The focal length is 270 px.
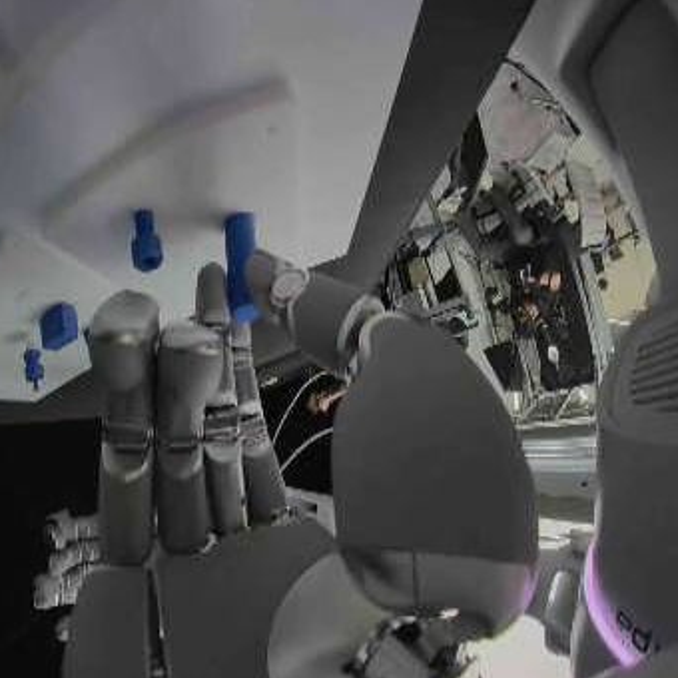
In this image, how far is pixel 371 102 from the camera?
0.104 m

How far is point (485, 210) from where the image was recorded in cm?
213.3

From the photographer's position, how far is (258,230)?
15.1 centimetres

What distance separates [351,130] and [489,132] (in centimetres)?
185.3

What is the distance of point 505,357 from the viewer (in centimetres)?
271.7

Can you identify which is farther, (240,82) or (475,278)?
(475,278)

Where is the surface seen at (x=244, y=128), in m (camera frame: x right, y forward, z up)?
(-0.033, 0.087, 0.065)

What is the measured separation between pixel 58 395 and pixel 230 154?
0.336m

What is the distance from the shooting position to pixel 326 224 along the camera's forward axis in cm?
18.3

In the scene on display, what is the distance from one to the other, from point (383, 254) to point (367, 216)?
0.302 feet

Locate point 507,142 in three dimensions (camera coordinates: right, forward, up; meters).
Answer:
(1.191, 1.518, 1.081)

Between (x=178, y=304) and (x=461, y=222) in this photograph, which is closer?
(x=178, y=304)

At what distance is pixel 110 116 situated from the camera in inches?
2.13

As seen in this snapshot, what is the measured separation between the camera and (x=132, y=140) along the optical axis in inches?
2.56

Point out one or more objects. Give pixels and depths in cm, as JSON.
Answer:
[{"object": "blue peg", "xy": [236, 254], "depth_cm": 11.6}]

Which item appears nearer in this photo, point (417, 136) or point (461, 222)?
point (417, 136)

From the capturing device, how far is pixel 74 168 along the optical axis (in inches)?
2.27

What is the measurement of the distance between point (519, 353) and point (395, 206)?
312.1 cm
